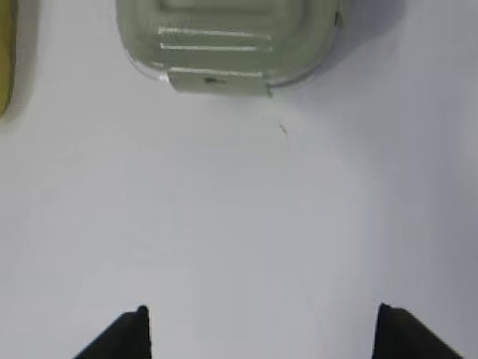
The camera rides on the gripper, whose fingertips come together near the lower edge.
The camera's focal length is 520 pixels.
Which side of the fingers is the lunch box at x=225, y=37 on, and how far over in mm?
Left: 12 millimeters
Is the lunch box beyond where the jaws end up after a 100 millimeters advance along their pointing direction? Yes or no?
Yes
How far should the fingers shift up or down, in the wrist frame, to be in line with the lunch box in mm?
Up: 57 millimeters
